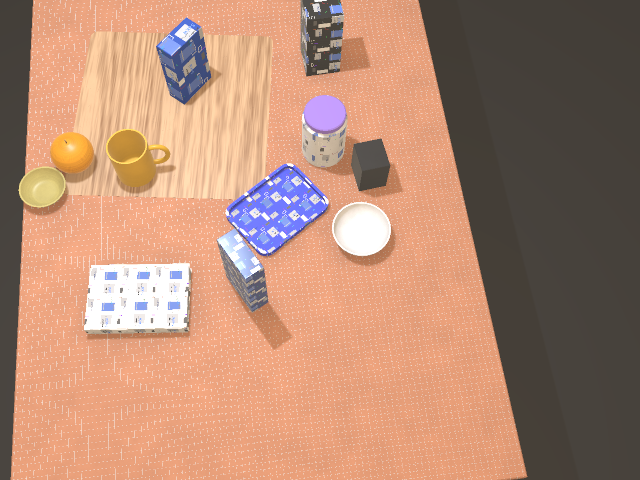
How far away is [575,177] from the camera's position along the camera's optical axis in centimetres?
238.5

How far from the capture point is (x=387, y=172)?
140.0 cm

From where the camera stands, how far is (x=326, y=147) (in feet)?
4.55

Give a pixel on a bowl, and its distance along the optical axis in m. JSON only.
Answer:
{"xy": [361, 229], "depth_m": 1.408}

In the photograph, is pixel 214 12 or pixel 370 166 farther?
pixel 214 12

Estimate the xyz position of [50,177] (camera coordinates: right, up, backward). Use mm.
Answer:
(-541, 125, -1432)

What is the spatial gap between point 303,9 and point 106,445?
35.38 inches

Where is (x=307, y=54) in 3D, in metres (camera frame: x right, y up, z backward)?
(-0.026, 0.387, -1.488)

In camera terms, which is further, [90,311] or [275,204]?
[275,204]

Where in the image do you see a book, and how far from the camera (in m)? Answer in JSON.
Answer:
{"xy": [138, 299], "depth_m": 1.315}

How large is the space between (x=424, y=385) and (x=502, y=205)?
1.18 meters

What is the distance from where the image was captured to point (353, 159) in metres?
1.43

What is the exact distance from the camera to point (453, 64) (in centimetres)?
256.0

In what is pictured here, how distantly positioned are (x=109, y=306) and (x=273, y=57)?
2.142 feet

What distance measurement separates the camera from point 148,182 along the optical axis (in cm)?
144.2

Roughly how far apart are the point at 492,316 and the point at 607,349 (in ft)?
1.16

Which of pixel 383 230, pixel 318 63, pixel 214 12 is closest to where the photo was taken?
pixel 383 230

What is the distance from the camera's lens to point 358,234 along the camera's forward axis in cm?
140.3

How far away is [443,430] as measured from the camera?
125.9cm
